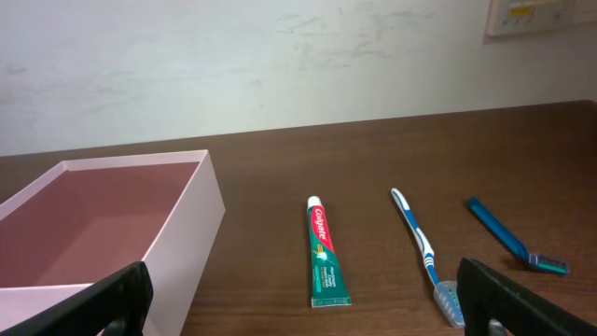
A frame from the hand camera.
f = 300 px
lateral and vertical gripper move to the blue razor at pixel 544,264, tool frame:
Right by 0.223 meters, then down by 0.121 meters.
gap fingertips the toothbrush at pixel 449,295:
0.046 meters.
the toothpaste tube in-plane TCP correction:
Right by 0.030 meters, then down by 0.143 meters.
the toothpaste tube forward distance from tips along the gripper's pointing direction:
0.126 meters.
